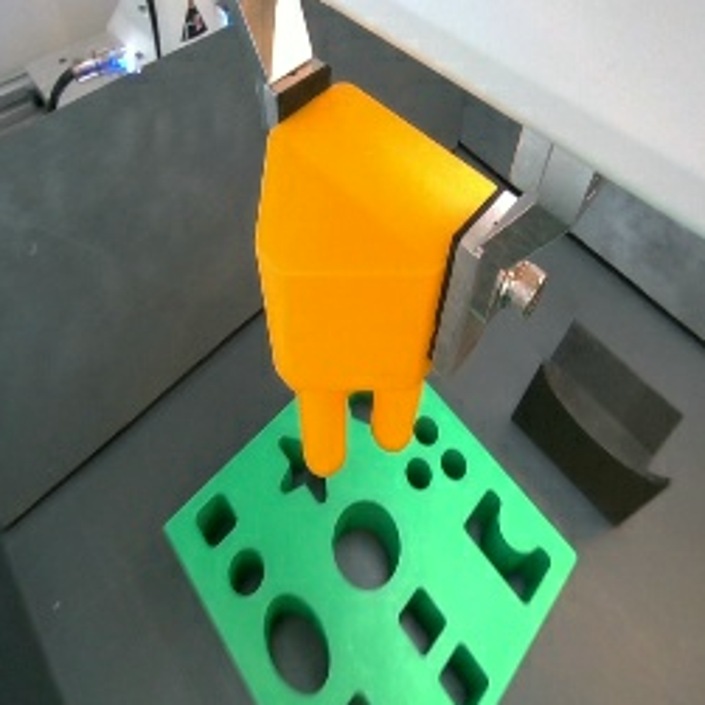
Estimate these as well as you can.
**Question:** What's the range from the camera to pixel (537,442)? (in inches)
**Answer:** About 17.3 in

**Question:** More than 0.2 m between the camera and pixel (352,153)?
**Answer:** No

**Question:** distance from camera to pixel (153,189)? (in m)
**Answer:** About 0.348 m

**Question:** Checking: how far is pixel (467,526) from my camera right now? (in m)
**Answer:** About 0.393 m

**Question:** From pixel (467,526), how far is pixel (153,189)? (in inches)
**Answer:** About 13.5 in

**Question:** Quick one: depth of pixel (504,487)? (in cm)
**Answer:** About 36.8 cm

